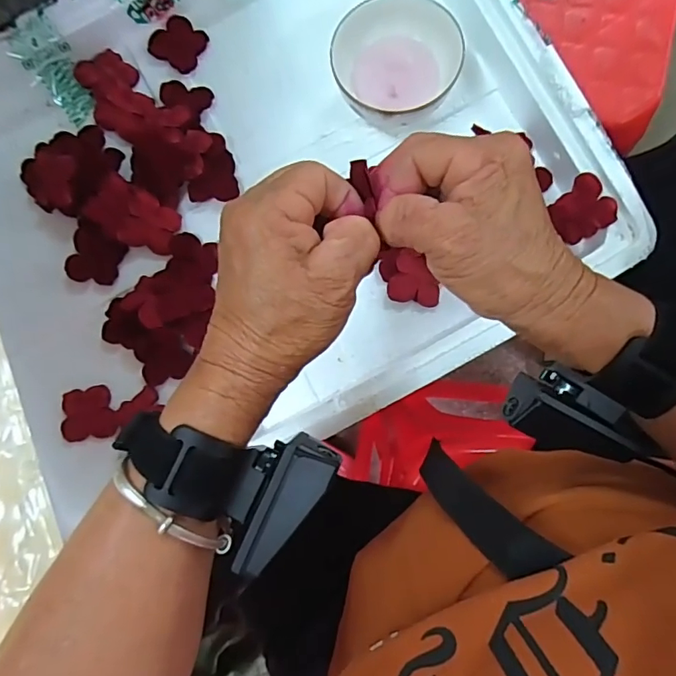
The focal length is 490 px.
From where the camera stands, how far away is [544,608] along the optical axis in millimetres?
181

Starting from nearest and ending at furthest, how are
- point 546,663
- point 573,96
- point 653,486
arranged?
point 546,663 < point 653,486 < point 573,96

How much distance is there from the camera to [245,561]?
0.234 m

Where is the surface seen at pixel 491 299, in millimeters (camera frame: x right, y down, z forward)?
(70, -18, 224)

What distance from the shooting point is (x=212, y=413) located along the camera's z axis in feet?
0.702

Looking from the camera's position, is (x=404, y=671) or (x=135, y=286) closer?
(x=404, y=671)

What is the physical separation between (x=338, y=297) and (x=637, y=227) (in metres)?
0.326

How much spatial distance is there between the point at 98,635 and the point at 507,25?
20.37 inches

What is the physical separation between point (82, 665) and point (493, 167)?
0.260 m

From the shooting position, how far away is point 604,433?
0.842 ft

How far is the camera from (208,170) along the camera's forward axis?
1.515ft

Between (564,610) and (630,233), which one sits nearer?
(564,610)

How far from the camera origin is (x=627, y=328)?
0.220 m

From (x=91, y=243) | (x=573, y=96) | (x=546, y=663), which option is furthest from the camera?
(x=91, y=243)

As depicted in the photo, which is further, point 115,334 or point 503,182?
point 115,334

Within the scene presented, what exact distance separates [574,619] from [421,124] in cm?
42.8

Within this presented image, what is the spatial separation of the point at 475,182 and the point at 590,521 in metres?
0.168

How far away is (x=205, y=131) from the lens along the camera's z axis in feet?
1.512

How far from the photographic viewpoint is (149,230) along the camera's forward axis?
0.447 metres

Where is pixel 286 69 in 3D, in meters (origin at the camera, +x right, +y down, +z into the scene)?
(-0.051, -0.265, 0.485)

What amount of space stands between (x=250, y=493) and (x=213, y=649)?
1.956 feet

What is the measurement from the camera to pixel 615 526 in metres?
0.227

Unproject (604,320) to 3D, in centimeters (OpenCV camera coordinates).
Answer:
(12.0, -0.8, 22.0)
